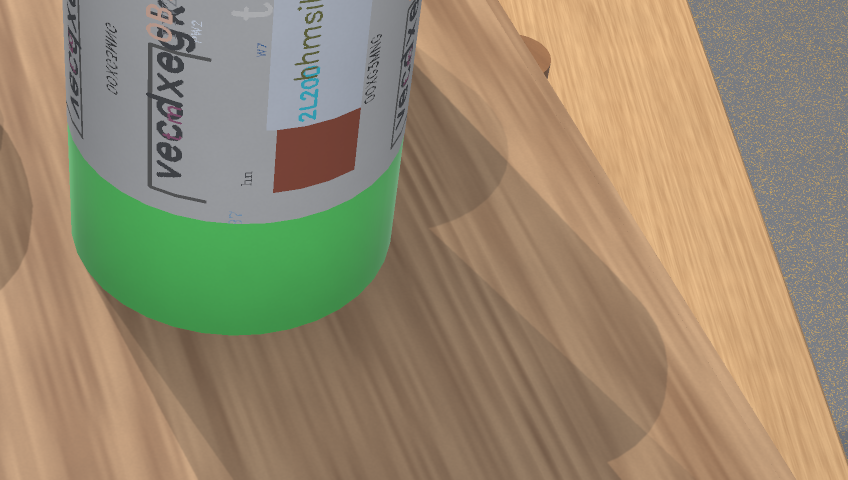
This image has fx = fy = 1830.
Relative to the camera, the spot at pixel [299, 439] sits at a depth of 0.452m.
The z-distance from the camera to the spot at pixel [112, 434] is 0.447m.
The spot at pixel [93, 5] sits 0.419m from the camera.
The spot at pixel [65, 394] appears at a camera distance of 0.454m.
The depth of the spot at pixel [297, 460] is 0.447m.
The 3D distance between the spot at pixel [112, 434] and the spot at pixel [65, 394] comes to 0.018m.
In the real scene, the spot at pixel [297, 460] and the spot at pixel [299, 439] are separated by 0.007m, point to point.
